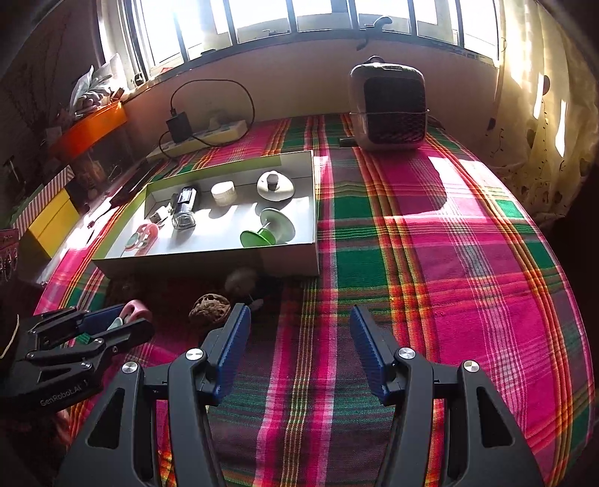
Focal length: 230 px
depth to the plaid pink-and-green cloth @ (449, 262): 15.9 cm
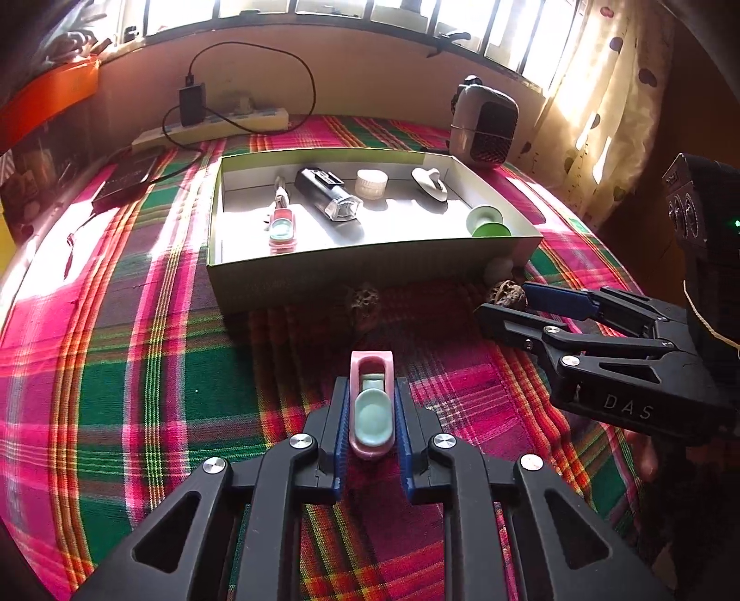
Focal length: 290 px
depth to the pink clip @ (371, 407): 10.1 cm
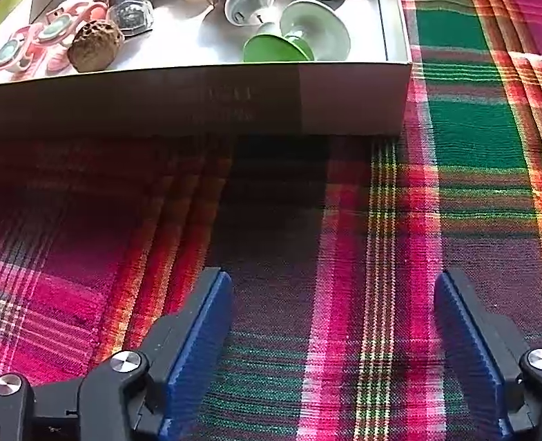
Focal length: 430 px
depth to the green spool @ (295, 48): 13.9 cm
